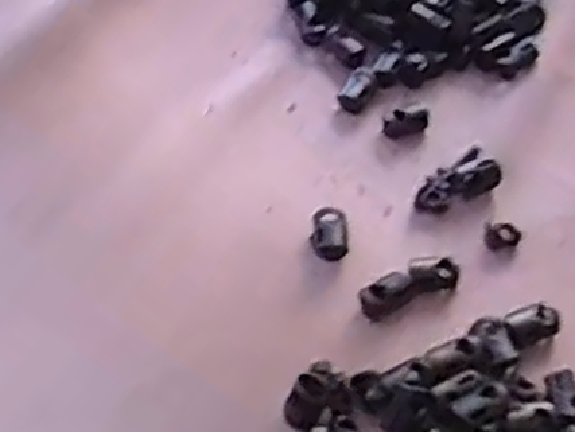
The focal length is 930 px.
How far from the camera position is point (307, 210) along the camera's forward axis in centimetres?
37.8

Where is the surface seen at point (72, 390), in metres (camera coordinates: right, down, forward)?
(-0.076, 0.062, 0.326)

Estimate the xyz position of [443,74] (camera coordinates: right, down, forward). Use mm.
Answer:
(72, -65, 425)

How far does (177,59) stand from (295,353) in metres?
0.16

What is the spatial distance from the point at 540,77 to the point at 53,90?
21.7 cm

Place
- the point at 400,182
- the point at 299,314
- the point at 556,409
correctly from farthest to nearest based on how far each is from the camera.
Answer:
1. the point at 400,182
2. the point at 299,314
3. the point at 556,409

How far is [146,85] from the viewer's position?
0.41 meters

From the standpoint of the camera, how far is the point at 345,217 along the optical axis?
14.63 inches

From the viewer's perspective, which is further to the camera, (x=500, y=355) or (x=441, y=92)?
(x=441, y=92)

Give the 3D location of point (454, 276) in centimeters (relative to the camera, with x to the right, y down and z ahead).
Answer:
(6.4, 2.3, 35.5)

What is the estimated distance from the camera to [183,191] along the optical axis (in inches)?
14.90

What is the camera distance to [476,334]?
33.5cm

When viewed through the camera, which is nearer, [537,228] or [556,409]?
[556,409]

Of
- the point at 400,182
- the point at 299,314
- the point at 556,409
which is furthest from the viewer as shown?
the point at 400,182

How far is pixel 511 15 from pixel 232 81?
0.13 meters

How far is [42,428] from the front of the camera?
1.048 feet

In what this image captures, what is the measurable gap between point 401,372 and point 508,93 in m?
0.15

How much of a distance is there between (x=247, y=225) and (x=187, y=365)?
0.07 metres

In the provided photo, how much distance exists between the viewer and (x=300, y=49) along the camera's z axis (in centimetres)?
43.5

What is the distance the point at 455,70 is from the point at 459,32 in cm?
1.9

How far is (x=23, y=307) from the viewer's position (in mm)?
341

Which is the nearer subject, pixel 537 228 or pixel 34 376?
pixel 34 376

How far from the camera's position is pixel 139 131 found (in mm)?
391
